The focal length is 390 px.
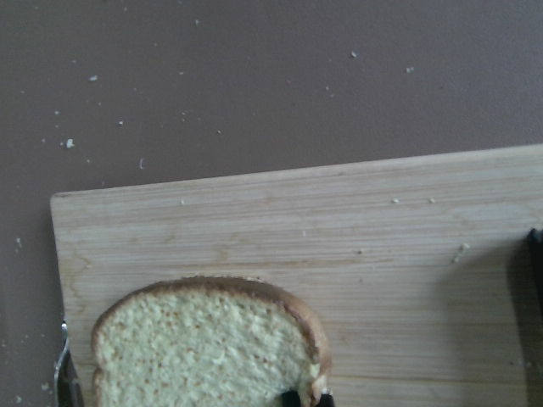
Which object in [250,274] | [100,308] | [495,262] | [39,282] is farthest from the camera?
[39,282]

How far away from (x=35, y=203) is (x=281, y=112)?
0.15m

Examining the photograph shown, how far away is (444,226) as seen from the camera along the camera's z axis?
0.15 m

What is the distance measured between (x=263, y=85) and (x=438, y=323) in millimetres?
127

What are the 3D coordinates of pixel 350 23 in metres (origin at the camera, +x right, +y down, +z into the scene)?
(0.034, -0.079, 0.172)

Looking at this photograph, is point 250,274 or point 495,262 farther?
point 250,274

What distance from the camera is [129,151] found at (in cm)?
20.4

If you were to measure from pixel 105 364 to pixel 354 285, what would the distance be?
115 millimetres

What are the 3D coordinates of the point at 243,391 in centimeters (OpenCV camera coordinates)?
(-1.2, 7.7, 15.9)

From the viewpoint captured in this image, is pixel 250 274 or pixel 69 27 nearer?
pixel 250 274

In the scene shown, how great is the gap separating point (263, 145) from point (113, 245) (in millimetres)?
87

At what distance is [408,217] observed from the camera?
0.15 m

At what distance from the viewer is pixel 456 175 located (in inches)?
5.84

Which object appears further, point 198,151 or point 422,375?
point 198,151

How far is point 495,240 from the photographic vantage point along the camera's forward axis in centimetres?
14.6

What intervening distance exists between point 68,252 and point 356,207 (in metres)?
0.14

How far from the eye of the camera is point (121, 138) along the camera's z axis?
20.5 centimetres

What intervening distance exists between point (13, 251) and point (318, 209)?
0.600 feet

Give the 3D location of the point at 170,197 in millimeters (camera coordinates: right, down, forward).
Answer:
(-47, -2, 180)

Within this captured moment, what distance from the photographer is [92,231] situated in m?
0.19

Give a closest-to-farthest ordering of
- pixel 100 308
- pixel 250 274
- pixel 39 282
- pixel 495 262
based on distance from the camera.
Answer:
pixel 495 262 → pixel 250 274 → pixel 100 308 → pixel 39 282

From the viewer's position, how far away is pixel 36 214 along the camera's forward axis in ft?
0.73

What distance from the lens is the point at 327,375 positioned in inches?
6.11
